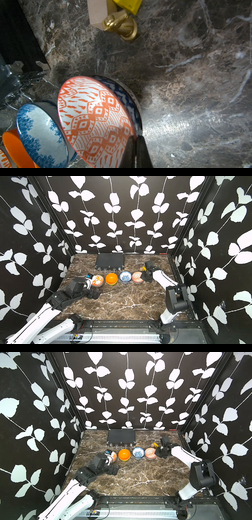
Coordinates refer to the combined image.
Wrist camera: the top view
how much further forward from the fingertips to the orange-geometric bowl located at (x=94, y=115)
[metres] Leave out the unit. 0.051
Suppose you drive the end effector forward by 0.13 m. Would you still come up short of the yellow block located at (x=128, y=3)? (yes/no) no
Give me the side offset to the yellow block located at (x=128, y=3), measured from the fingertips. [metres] left 0.010
